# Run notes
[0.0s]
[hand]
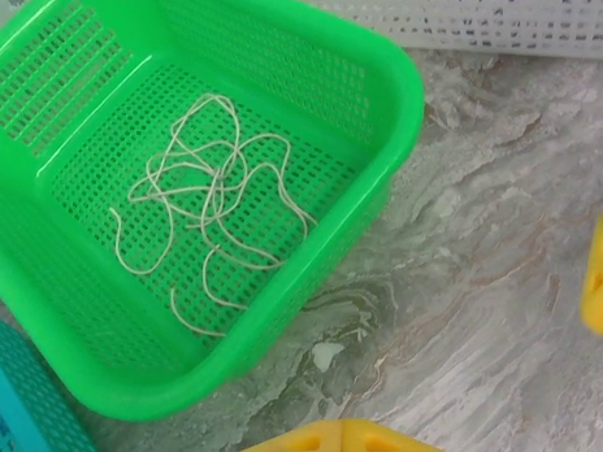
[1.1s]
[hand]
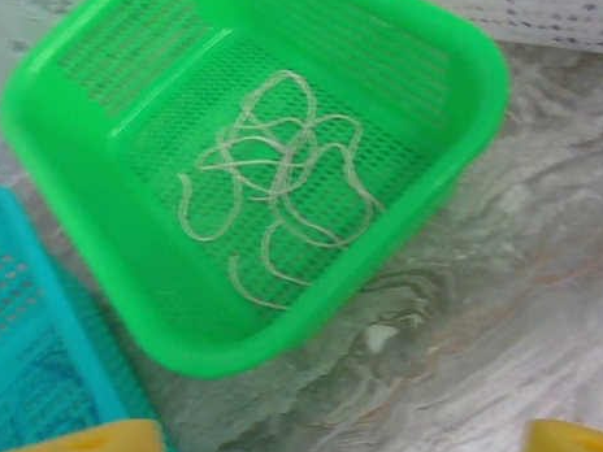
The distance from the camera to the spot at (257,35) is 504 millimetres.
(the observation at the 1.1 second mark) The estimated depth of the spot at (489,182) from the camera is 355 millimetres.
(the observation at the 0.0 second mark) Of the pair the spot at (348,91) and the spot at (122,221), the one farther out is the spot at (122,221).
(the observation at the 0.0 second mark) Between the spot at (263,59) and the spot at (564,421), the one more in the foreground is the spot at (564,421).
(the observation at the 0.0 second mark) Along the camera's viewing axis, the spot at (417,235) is 347 millimetres out.
